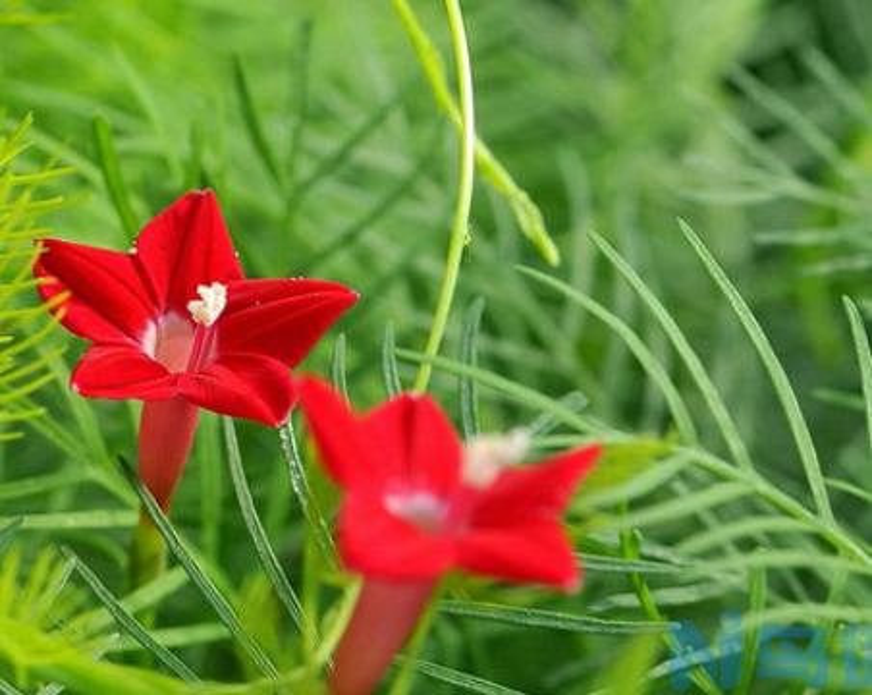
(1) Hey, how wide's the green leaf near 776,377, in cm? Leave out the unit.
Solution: 0.1
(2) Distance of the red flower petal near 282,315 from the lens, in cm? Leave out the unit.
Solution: 18.2
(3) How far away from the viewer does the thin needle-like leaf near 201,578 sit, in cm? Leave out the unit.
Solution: 18.1
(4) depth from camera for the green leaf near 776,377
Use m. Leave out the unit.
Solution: 0.190
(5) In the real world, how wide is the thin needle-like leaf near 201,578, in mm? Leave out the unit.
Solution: 1
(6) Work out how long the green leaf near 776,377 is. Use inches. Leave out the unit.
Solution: 1.0
